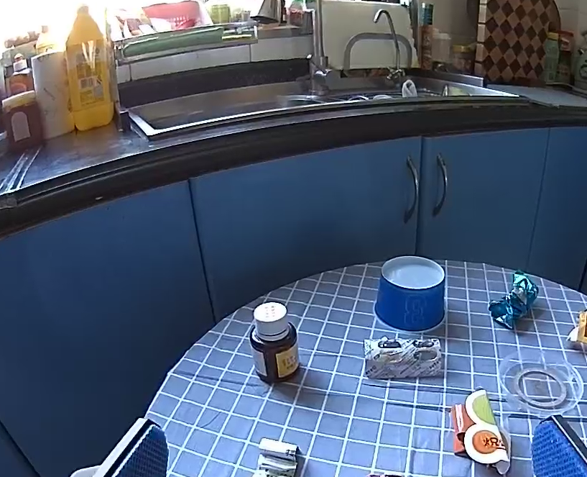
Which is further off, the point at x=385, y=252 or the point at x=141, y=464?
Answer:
The point at x=385, y=252
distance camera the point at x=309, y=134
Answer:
603 mm
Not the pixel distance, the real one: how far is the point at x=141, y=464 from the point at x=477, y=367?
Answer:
389 mm
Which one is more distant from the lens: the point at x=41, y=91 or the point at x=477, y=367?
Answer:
The point at x=41, y=91
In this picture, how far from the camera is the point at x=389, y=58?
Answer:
1120 mm
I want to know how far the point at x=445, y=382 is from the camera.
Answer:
389 mm
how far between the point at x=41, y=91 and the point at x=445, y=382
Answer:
851 mm
